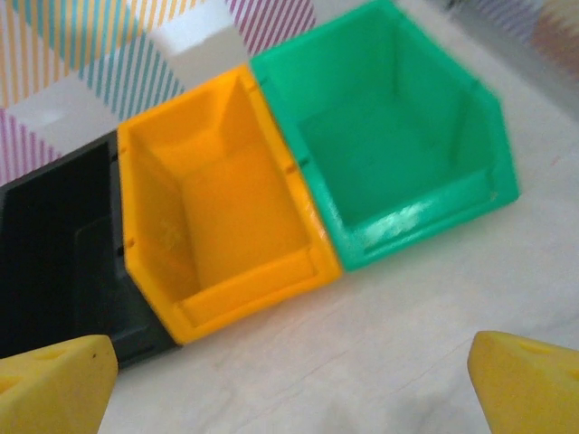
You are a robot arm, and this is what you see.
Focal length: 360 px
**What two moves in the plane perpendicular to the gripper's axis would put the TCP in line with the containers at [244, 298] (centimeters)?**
left 2.9 centimeters and down 7.7 centimeters

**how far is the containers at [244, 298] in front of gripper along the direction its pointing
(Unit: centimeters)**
11.7 centimeters

